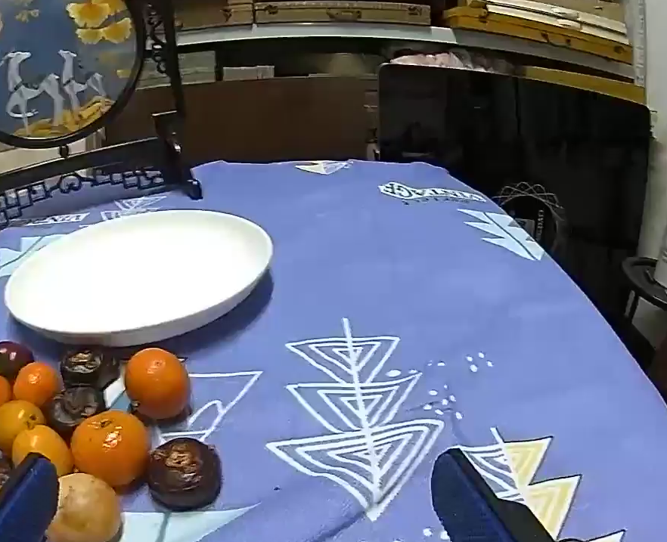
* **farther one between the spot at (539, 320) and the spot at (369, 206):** The spot at (369, 206).
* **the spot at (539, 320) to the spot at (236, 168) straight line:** 65.1cm.
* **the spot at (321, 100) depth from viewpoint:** 136.5cm.
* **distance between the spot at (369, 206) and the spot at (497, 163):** 91.5cm.
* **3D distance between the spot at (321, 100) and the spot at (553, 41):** 80.4cm.
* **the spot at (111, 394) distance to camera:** 28.7cm.
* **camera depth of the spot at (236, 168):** 86.3cm.
